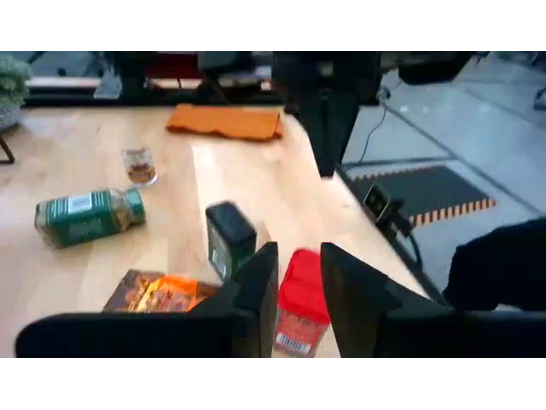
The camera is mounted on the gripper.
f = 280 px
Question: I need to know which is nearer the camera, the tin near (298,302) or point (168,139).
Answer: tin near (298,302)

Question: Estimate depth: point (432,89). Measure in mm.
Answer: 3627

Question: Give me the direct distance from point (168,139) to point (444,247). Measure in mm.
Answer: 1517

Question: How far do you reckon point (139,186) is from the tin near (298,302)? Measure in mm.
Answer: 319

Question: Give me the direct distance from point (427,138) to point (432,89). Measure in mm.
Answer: 1554

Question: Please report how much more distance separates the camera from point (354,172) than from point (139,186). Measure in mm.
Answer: 1576

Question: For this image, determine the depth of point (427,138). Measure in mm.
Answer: 2562

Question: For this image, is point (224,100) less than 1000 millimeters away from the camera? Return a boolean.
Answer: true

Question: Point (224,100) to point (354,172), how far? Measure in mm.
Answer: 1503

